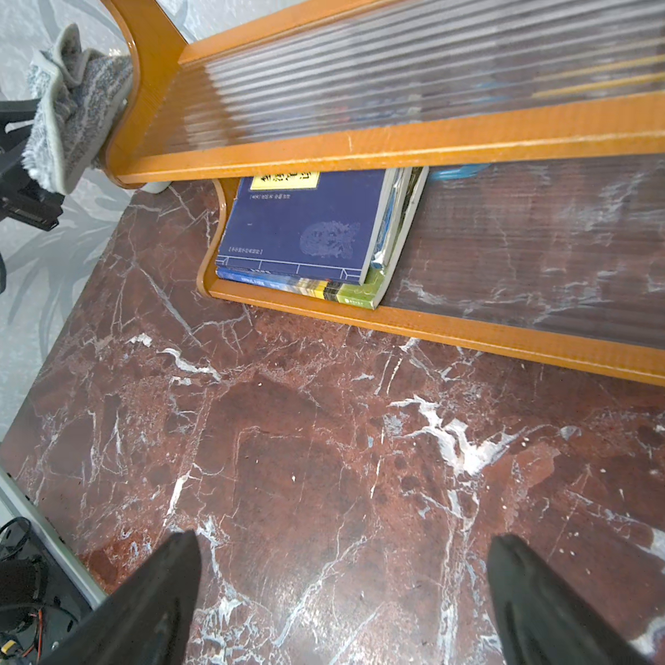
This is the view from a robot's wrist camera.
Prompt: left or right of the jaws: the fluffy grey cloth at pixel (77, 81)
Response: Left.

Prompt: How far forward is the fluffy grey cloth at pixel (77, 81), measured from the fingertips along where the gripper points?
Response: Around 29.1 centimeters.

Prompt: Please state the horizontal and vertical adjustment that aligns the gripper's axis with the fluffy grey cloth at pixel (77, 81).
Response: 21.6 centimeters left, 12.4 centimeters up.

